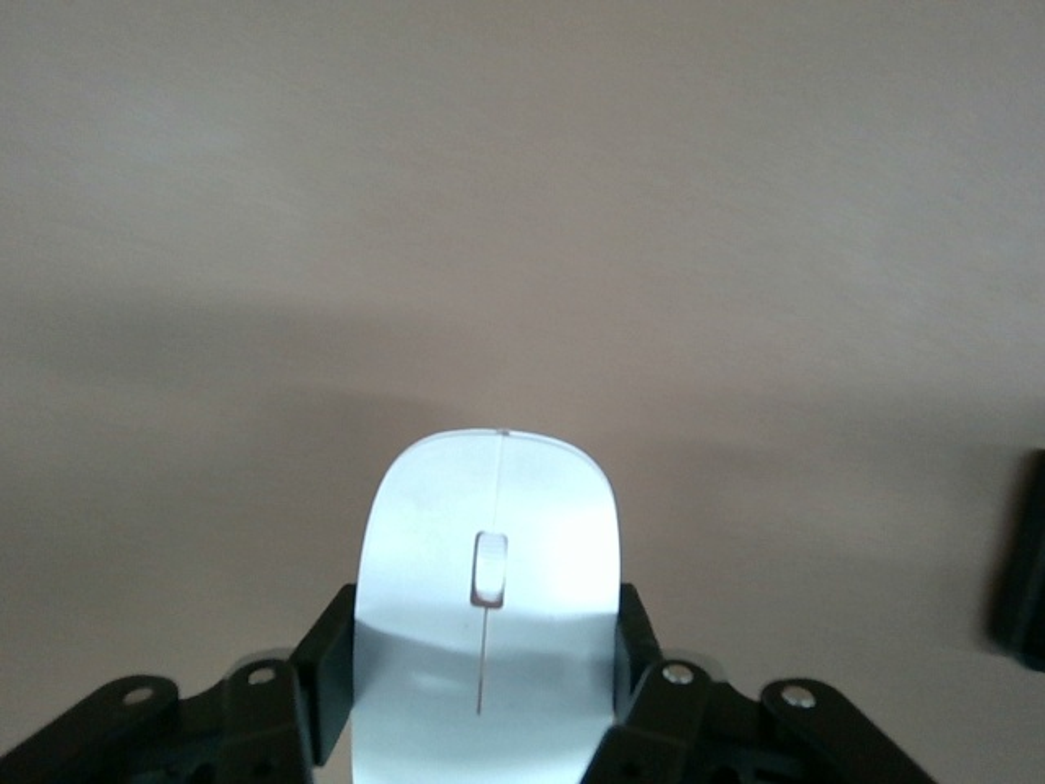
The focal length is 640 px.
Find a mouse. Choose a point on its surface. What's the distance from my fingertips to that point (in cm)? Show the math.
Where the fingertips would meet: at (487, 638), depth ≈ 16.4 cm
Mouse: at (487, 587), depth ≈ 13.3 cm
Ahead = object depth − fingertip depth = 13.3 − 16.4 = -3.1 cm
Right of the fingertips ≈ 0.2 cm
Down from the fingertips ≈ -2.3 cm
Distance = √(ahead² + right² + down²) = √((-3.1)² + 0.2² + (-2.3)²) = 3.9 cm
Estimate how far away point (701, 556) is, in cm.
24.7
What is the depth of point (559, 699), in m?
0.13
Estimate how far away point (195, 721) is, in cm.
10.7
